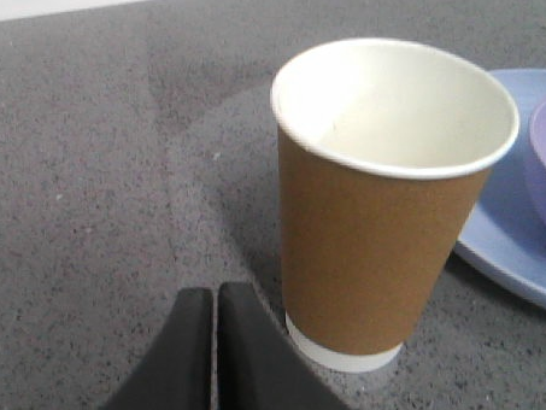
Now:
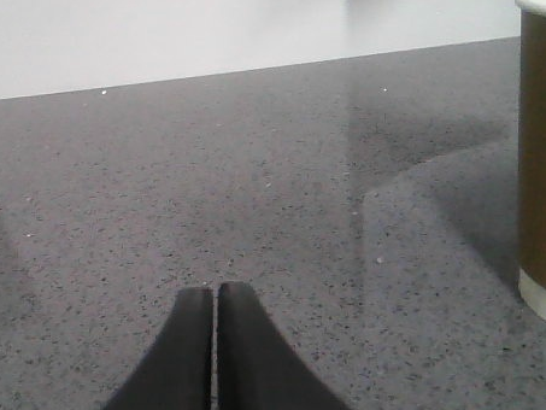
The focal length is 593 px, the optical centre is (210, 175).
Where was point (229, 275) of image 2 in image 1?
[16, 333]
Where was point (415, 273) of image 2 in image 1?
hidden
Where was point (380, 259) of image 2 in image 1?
[167, 294]
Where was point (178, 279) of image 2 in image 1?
out of view
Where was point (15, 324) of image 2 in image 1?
out of view
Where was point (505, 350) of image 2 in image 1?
hidden
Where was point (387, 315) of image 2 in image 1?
hidden
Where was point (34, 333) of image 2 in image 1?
out of view
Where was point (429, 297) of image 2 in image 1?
hidden
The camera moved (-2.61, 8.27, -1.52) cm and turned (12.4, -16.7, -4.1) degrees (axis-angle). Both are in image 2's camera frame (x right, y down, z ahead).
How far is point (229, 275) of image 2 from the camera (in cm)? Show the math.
Match in image 1: (16, 333)
Lens distortion: small
With the camera's turn undone = (16, 333) rotated by (-12.4, 16.7, 4.1) degrees = (172, 460)
Disparity in y = 460 - 275 = 185 px
Pixels from centre = 460 - 175 = 285 px
Depth = (focal length · move down - pixels from centre · move ahead) / disparity = (593 · 8.27 - 285 · (-1.52)) / 185 = (4904.11 - (-433.2)) / 185 = 5337.31 / 185 = 28.9 cm
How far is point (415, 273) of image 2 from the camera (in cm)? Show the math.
Match in image 1: hidden, so can't triangulate
Depth by eye ≈ 27.6 cm
